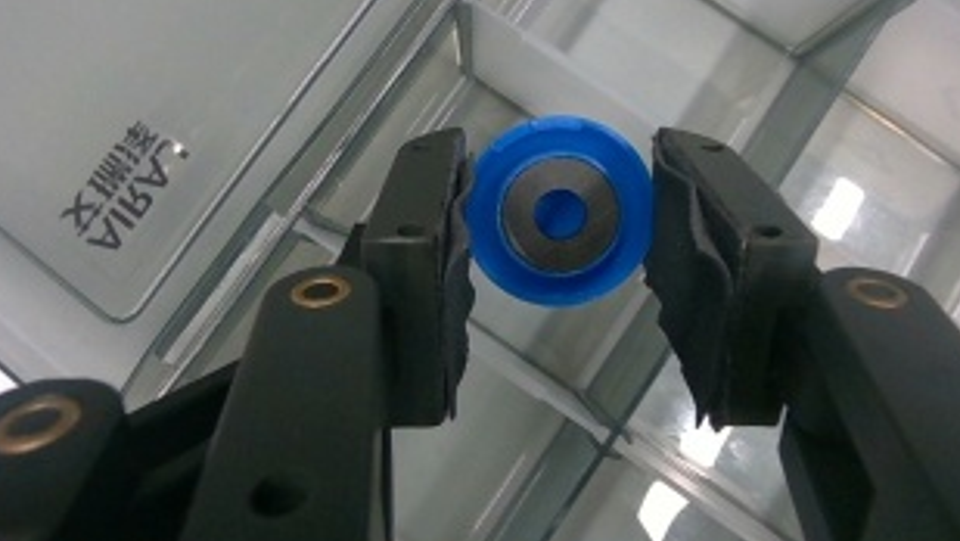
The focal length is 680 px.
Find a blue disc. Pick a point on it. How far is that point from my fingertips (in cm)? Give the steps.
Where the fingertips would meet: at (545, 185), depth ≈ 10.8 cm
Blue disc: at (557, 212), depth ≈ 9.7 cm
Ahead = object depth − fingertip depth = 9.7 − 10.8 = -1.1 cm
Right of the fingertips ≈ 0.1 cm
Down from the fingertips ≈ 0.4 cm
Straight-line distance = √(ahead² + right² + down²) = √((-1.1)² + 0.1² + 0.4²) = 1.2 cm
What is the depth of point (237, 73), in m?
0.151
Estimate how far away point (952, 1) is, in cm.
16.5
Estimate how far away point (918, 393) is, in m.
0.059
